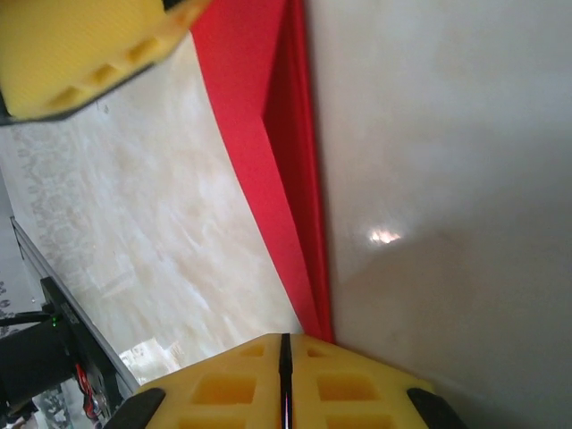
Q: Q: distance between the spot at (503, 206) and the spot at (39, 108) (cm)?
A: 10.0
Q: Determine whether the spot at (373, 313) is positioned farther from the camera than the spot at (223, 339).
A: No
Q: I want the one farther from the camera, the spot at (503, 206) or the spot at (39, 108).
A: spot at (39, 108)
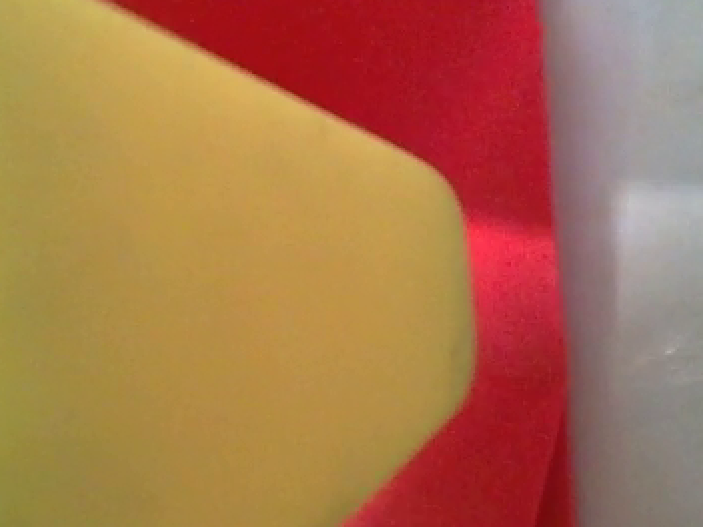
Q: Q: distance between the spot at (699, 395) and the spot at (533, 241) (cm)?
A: 1.9
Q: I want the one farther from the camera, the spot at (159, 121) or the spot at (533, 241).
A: spot at (533, 241)
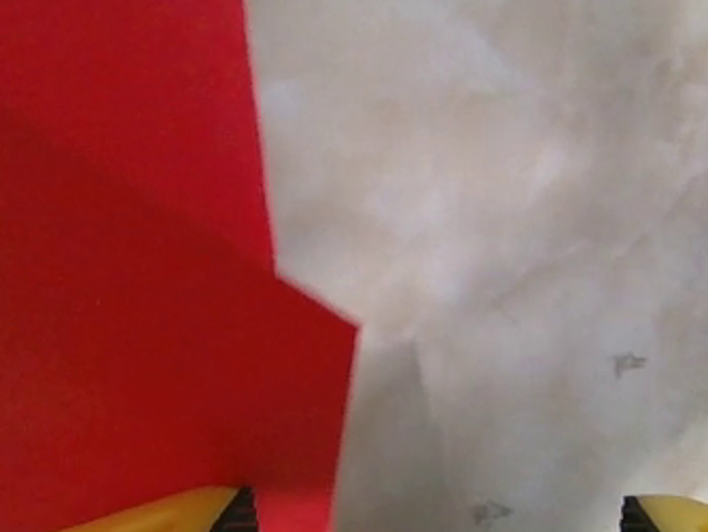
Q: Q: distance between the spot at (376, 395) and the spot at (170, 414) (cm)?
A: 4.9
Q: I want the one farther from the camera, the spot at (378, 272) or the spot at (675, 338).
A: spot at (675, 338)
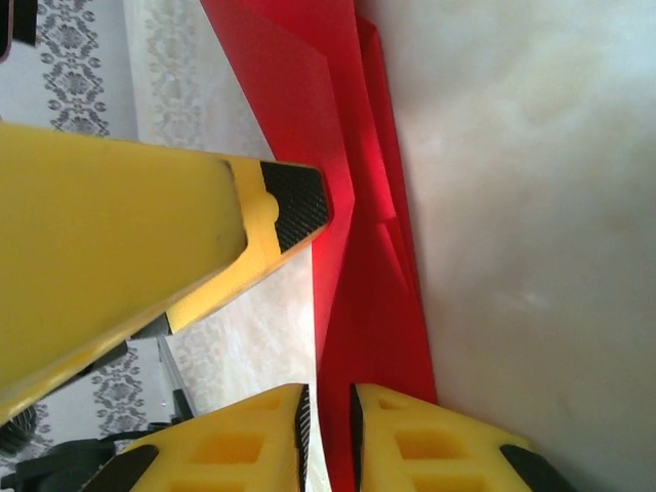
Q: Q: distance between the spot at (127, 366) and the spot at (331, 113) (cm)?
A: 68.6
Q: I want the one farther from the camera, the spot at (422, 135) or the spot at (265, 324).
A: spot at (265, 324)
